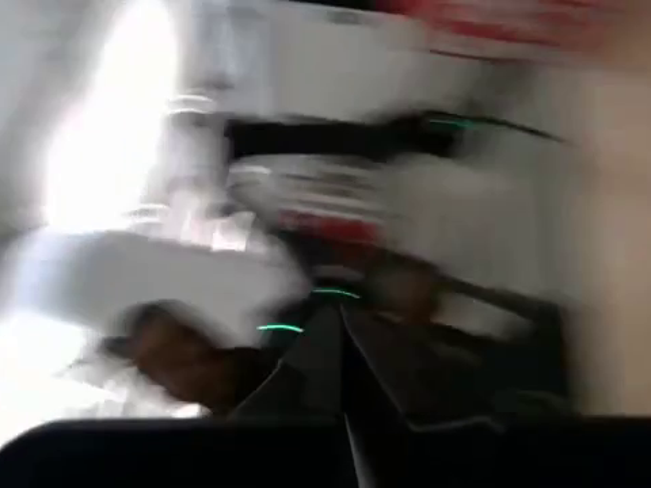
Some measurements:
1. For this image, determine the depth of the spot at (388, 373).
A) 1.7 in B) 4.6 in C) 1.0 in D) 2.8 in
D
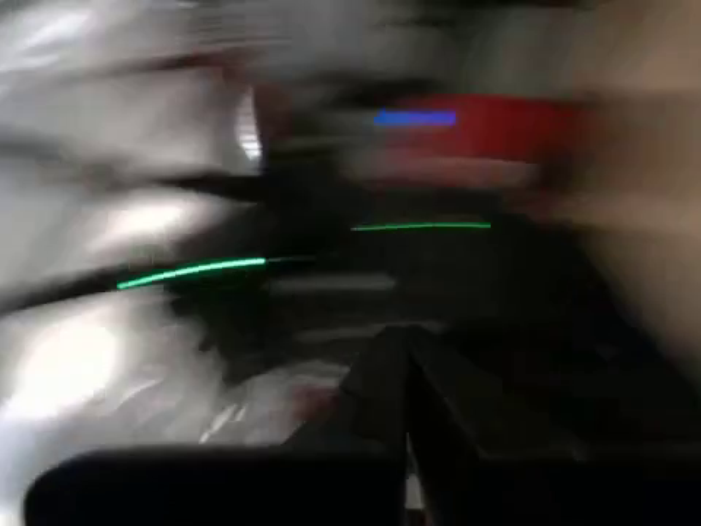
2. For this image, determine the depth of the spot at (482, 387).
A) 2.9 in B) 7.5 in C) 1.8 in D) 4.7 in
A
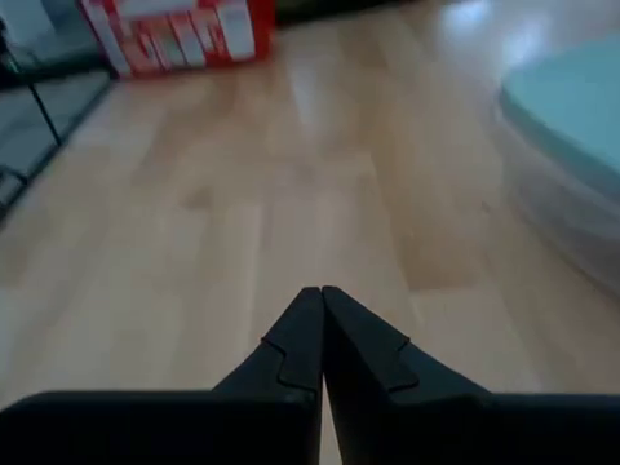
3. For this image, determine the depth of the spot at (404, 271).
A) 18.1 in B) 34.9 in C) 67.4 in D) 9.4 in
D
